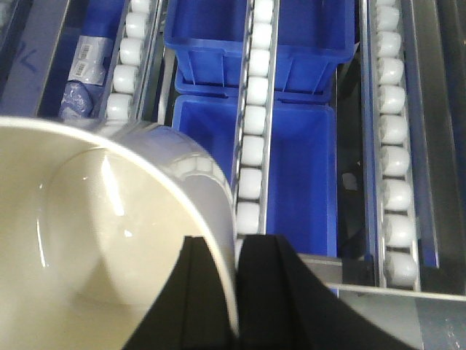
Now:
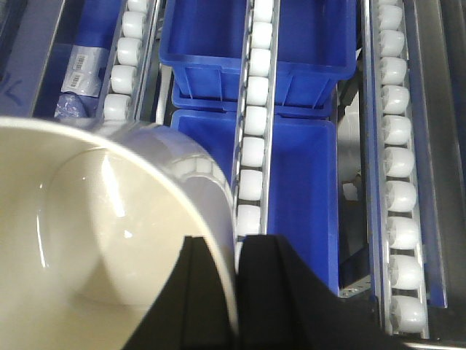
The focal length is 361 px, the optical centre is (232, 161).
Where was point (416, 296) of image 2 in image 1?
[408, 253]
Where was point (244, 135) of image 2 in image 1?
[246, 104]
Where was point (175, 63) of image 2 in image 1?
[179, 46]
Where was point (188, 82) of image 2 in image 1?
[192, 66]
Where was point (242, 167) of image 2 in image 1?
[244, 134]
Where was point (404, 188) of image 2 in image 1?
[398, 153]
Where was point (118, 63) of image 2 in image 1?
[125, 36]
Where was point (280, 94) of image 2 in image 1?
[281, 79]
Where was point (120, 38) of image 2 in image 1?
[128, 13]
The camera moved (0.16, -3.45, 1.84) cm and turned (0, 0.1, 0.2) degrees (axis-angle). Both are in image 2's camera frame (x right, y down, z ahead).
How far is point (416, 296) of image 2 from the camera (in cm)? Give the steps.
Match in image 1: (408, 253)
Lens distortion: small
Corrected for the turn = (408, 253) rotated by (0, -0.1, -0.2) degrees = (408, 252)
Parallax in y = 252 − 296 = -44 px
Pixels from centre = 252 − 161 = 91 px
Depth = (focal length × move down − pixels from centre × move ahead) / parallax = (361 × (-3.45) − 91 × 1.84) / (-44) = (-1245.45 − 167.44) / (-44) = -1412.89 / (-44) = 32.1 cm
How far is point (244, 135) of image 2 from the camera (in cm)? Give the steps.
Match in image 1: (246, 104)
Lens distortion: small
Corrected for the turn = (246, 104) rotated by (0, -0.1, -0.2) degrees = (245, 104)
Parallax in y = 104 − 135 = -31 px
Pixels from centre = 104 − 161 = -57 px
Depth = (focal length × move down − pixels from centre × move ahead) / parallax = (361 × (-3.45) − (-57) × 1.84) / (-31) = (-1245.45 − (-104.88)) / (-31) = -1140.57 / (-31) = 36.8 cm
